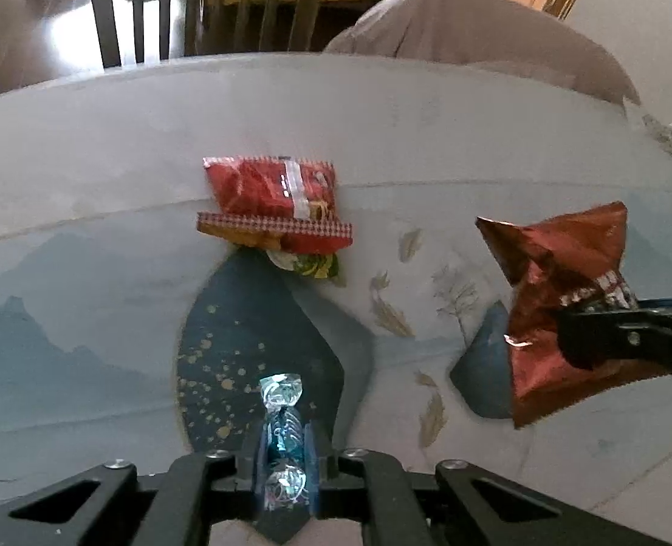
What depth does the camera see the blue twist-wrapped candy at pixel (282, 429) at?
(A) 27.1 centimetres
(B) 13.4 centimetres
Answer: B
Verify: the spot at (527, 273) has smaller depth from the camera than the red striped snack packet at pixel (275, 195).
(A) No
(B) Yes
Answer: B
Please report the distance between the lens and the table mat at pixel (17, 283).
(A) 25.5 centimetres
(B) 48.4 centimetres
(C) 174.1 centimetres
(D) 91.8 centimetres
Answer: A
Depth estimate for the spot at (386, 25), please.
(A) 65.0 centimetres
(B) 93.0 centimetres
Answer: A
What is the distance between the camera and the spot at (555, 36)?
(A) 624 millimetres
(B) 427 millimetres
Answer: A
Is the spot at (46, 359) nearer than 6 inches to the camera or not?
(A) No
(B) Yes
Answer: A
